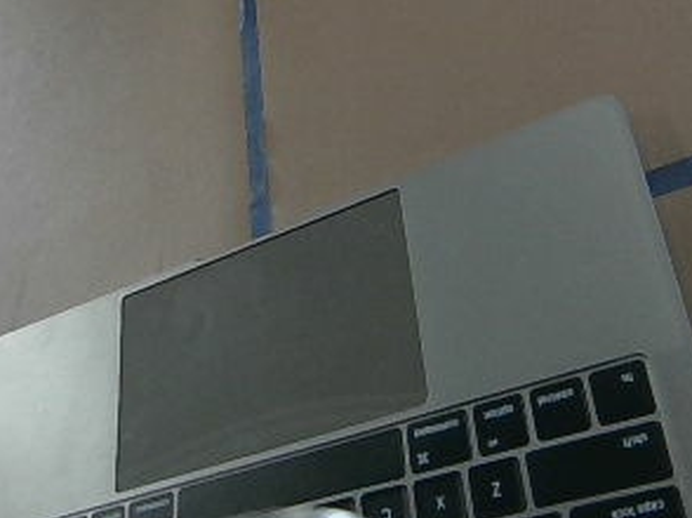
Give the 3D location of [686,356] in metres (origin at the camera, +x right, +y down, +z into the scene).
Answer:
(0.096, 0.027, 0.328)

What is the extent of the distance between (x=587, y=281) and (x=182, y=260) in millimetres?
184

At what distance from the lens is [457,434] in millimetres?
356

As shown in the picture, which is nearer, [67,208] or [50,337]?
[50,337]

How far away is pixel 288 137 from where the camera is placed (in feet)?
1.52

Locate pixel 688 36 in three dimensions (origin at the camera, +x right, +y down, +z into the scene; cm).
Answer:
(11.6, -7.6, 37.9)

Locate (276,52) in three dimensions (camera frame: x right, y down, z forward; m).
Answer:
(-0.031, -0.093, 0.488)

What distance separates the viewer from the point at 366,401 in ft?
1.25

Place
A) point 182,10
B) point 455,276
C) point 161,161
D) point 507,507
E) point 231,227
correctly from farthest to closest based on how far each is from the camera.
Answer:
1. point 182,10
2. point 161,161
3. point 231,227
4. point 455,276
5. point 507,507

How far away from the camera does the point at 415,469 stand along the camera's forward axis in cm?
35.9

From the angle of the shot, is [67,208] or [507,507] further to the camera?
[67,208]

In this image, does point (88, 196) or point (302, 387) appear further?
point (88, 196)

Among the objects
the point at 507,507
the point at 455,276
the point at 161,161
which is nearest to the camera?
the point at 507,507

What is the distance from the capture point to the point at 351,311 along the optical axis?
0.40m

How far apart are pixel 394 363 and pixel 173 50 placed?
230 millimetres

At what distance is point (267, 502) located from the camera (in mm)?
384

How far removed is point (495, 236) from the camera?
0.38 meters

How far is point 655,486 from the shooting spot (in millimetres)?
319

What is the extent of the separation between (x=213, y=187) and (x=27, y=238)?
4.69 inches

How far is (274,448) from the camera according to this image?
1.285 feet

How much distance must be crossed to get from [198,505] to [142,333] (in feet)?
0.27

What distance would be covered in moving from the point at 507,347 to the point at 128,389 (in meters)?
0.16

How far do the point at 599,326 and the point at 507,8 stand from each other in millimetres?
143
